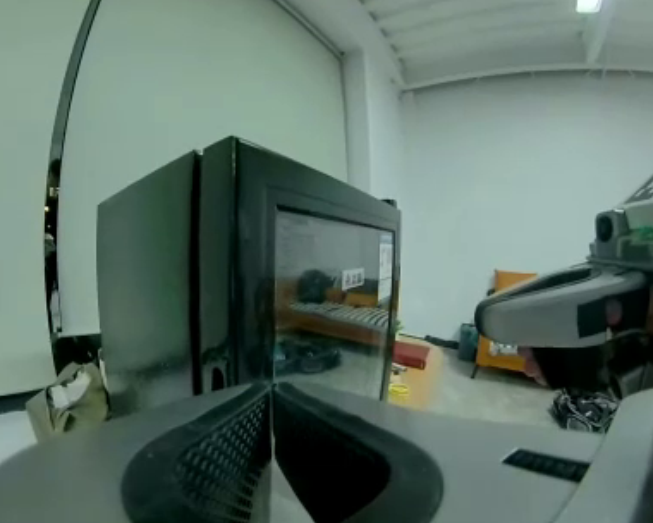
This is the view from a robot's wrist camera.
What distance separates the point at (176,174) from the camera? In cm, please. 17.2 cm
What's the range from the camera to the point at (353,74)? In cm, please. 181.6 cm
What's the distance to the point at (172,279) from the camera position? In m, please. 0.177 m
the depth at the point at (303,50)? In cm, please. 142.7 cm
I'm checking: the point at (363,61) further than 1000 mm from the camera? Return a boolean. true
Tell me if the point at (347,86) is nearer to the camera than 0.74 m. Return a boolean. false
